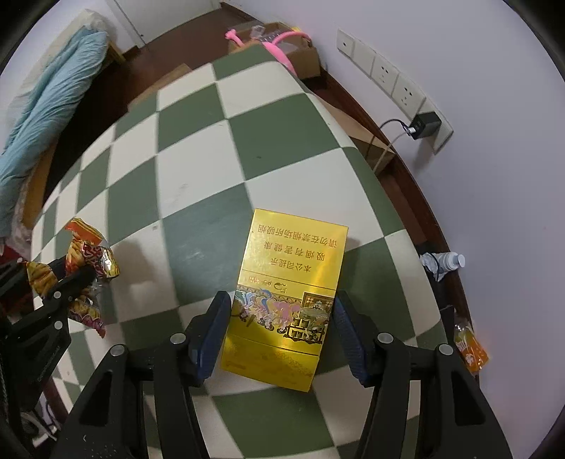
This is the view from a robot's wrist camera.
Q: Which of the spot at pixel (198, 163) and the spot at pixel (452, 245) is at the greater distance from the camera? Tell me briefly.
A: The spot at pixel (452, 245) is deeper.
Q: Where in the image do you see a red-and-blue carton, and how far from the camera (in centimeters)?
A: I don't see a red-and-blue carton.
Q: Do you see a gold cigarette box anywhere? Yes or no?
A: Yes
Q: At which pixel can you see the charger, and how far away, in centimeters?
A: (424, 124), 30.7 cm
Q: Which one's further back, the spot at pixel (307, 285) or the spot at pixel (146, 138)? Tell me briefly.
A: The spot at pixel (146, 138) is farther.
